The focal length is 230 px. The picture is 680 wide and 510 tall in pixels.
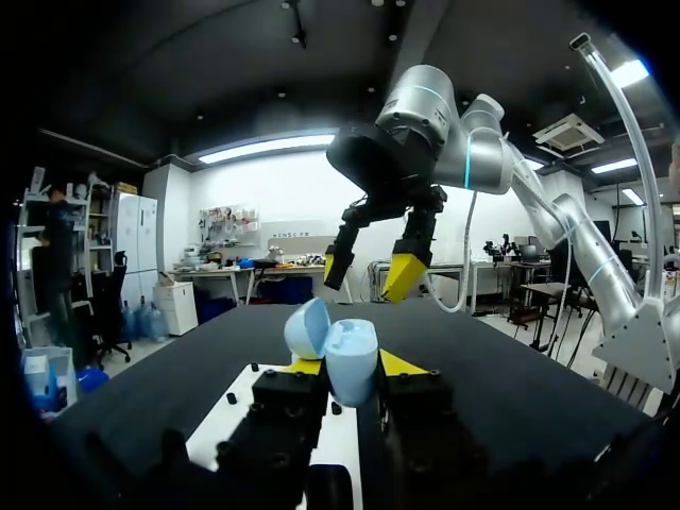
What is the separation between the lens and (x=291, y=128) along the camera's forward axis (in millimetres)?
2644

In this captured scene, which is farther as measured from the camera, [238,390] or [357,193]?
[357,193]

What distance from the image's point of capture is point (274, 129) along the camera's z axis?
2.625m

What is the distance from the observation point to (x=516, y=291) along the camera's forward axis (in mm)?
2869

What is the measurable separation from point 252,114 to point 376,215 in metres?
3.539

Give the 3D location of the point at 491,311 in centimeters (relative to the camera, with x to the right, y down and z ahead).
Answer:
(198.8, 64.8, 281.5)

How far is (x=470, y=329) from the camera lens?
421 mm

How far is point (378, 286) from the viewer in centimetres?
252.1

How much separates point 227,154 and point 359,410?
353.4 centimetres

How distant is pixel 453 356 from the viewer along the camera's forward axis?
0.319m

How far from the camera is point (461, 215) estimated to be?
10.144 ft

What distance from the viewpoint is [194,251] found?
2.891 metres

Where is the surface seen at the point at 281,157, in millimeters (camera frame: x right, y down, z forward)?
(-1183, -1741, 3109)

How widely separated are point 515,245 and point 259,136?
408.1cm

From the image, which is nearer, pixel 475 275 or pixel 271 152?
pixel 475 275

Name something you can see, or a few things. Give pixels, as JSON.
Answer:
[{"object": "case", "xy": [349, 358]}]

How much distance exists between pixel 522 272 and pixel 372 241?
2505mm

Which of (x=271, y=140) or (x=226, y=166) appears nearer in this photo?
(x=271, y=140)
